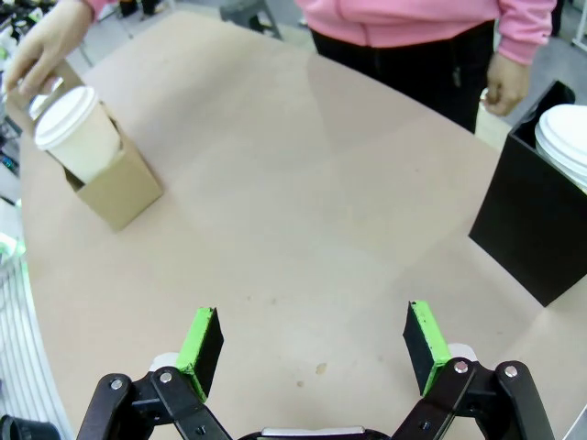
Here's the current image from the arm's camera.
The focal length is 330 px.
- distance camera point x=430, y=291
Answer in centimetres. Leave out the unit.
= 28.8
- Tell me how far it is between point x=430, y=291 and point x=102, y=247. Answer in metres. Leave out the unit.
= 0.405
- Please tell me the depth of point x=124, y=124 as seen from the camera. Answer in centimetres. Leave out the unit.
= 54.5
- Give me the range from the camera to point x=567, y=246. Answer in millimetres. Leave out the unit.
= 188
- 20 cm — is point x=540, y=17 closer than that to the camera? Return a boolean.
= false
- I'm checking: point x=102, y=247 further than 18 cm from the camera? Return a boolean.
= true
